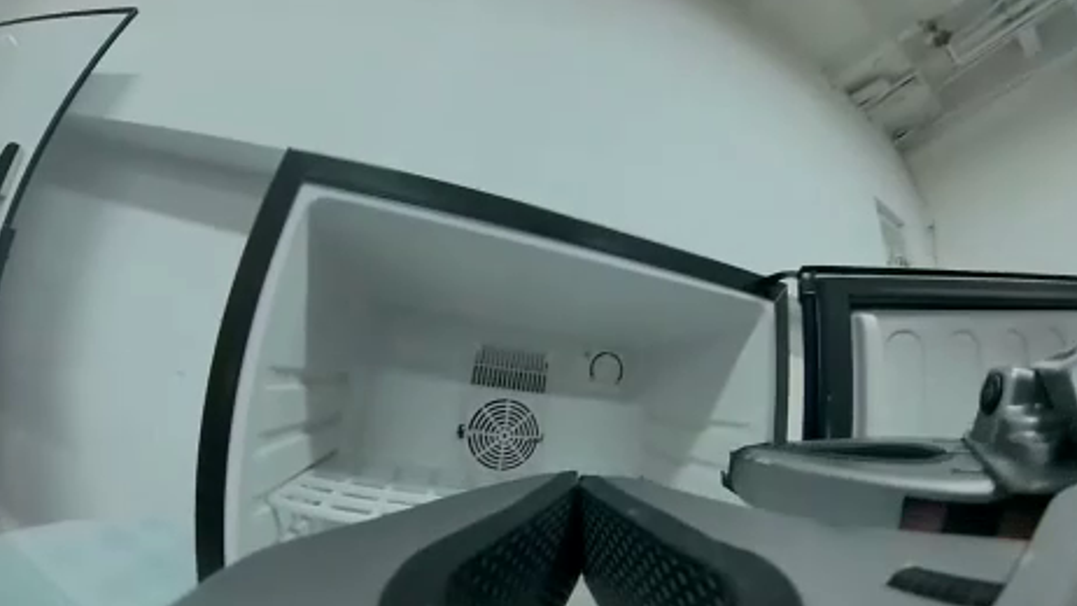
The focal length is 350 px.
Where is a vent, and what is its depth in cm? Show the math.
Position in the image: (502, 437)
Edges: (476, 460), (527, 409)
Size in pixels = √((527 − 476)² + (460 − 409)²) = 72 px
Real size ≈ 8.2 cm
Depth = focal length × real size ÷ size in pixels = 350 × 8.2 ÷ 72 = 39.9 cm
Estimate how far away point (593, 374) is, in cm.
43.5
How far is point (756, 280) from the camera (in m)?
0.294
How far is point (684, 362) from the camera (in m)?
0.376
